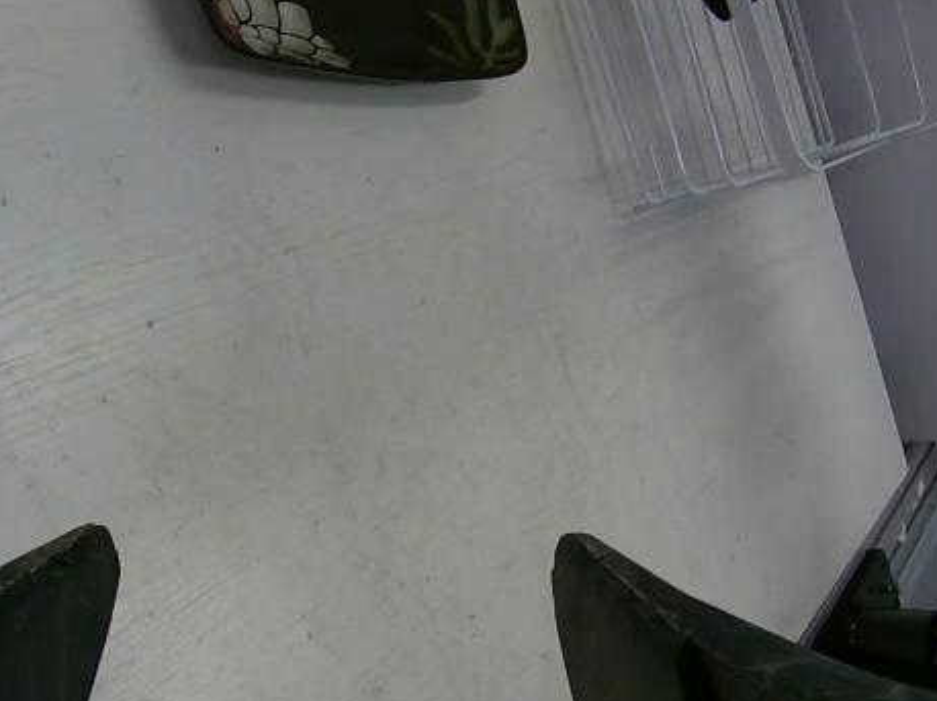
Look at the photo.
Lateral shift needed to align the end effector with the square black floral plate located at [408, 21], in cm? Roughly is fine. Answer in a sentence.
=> Measured left/right from the fingertips, the square black floral plate located at [408, 21] sits 3 centimetres right.
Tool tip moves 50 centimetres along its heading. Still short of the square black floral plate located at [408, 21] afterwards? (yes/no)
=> no
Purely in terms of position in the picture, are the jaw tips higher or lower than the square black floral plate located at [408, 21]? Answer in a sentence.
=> The jaw tips are lower in the picture.
